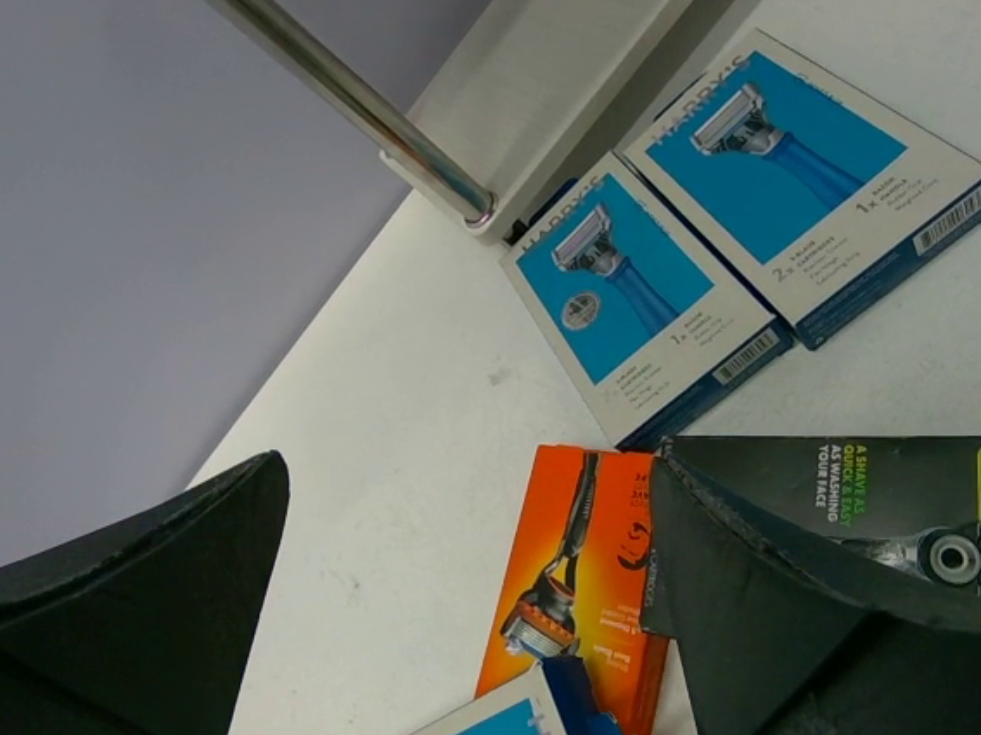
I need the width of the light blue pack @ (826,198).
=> Close to 11.2 cm.
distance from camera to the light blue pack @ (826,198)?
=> 36.1 cm.
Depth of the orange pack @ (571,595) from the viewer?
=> Looks like 37.7 cm.
